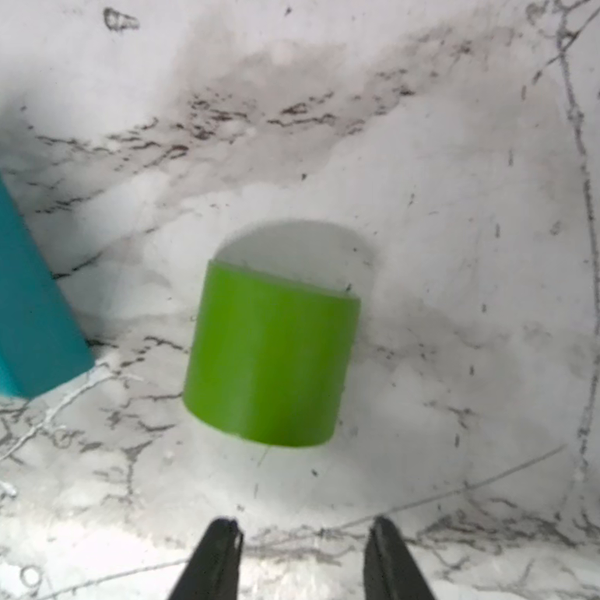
Query: To pick up the green stub, how wide is it across?
Result: 1.3 inches
Query: Say the depth of the green stub.
Result: 4.0 inches
